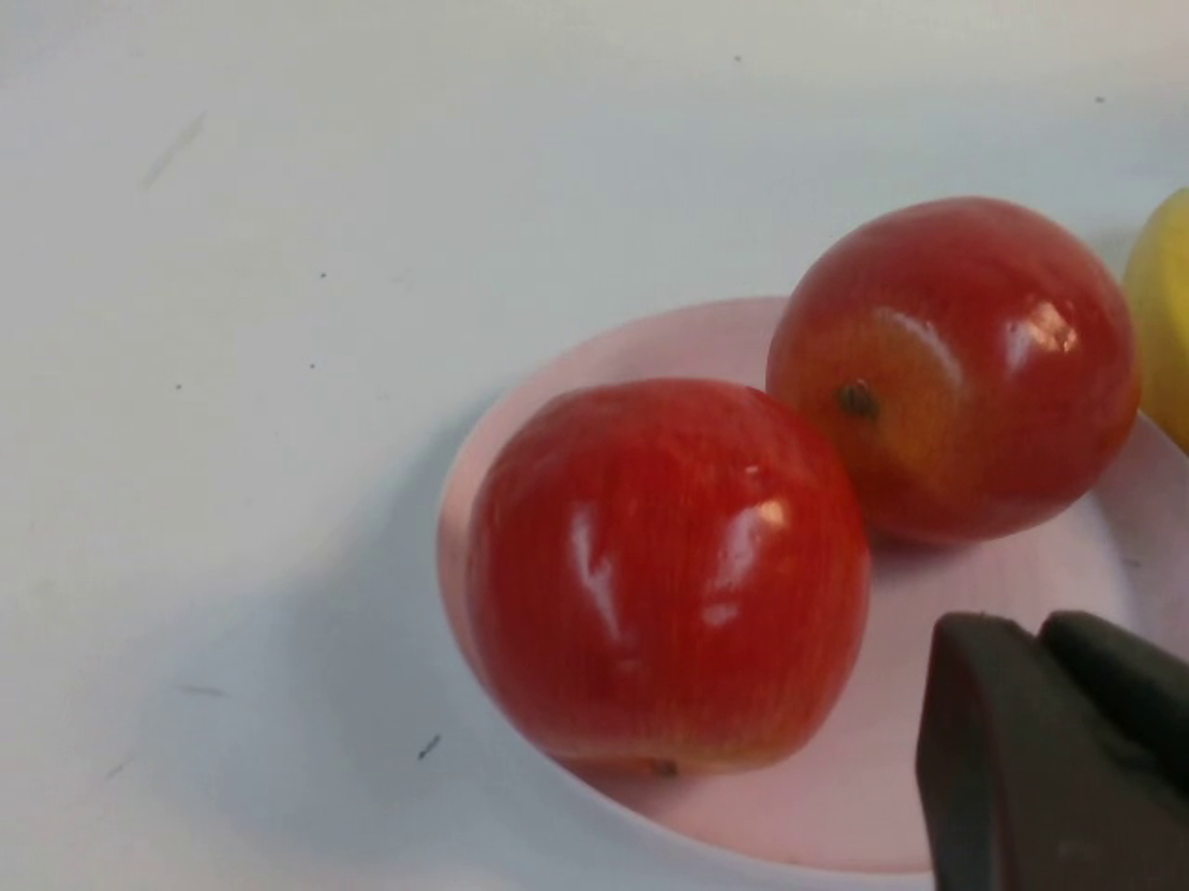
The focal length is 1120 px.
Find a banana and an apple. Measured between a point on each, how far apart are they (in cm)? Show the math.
Banana: pixel (1158, 264), depth ~ 32.2 cm
Apple: pixel (671, 561), depth ~ 19.1 cm
Difference in the image plane ~ 16.5 cm
Depth difference = 32.2 - 19.1 = 13.1 cm
Distance = sqrt(difference in the image plane**2 + depth difference**2) = sqrt(16.5**2 + 13.1**2) = 21.1 cm
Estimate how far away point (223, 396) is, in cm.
34.5
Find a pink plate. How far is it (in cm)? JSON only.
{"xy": [831, 808], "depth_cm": 23.7}
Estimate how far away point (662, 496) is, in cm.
19.3
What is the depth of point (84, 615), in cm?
28.2
